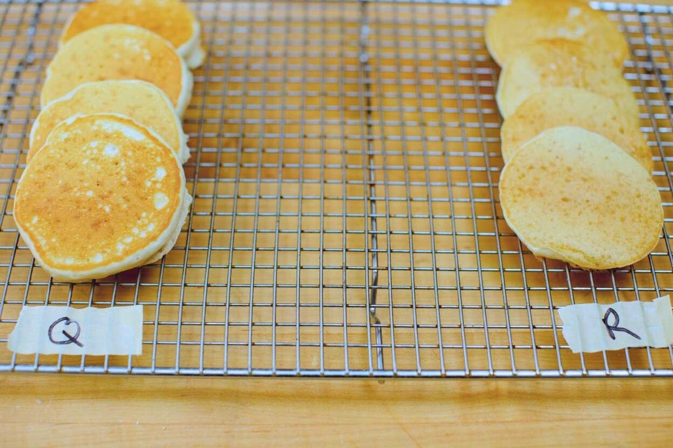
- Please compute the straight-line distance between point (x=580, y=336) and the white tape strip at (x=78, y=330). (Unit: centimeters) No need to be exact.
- Roughly 26 cm.
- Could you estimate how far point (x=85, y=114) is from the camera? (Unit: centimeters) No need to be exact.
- Roughly 48 cm.
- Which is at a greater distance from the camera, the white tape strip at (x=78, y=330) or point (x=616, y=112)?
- Point (x=616, y=112).
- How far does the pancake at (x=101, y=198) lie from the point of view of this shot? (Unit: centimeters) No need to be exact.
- Roughly 45 cm.
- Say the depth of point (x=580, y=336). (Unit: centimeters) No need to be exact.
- Roughly 43 cm.
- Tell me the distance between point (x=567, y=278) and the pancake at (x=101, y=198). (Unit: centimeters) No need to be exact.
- Roughly 26 cm.
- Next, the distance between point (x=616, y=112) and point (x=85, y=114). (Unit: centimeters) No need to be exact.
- Roughly 31 cm.
